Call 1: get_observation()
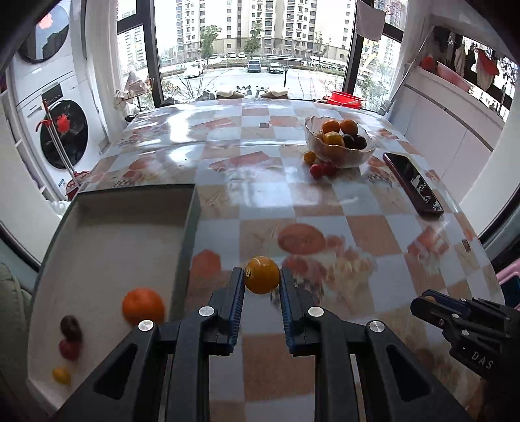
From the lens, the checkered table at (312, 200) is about 245 millimetres away.
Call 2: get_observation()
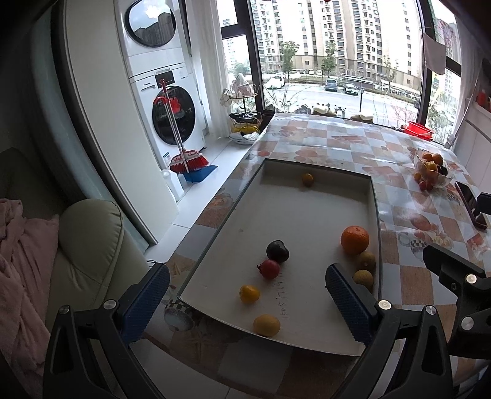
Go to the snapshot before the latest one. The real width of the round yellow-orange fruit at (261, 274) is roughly 20 millimetres.
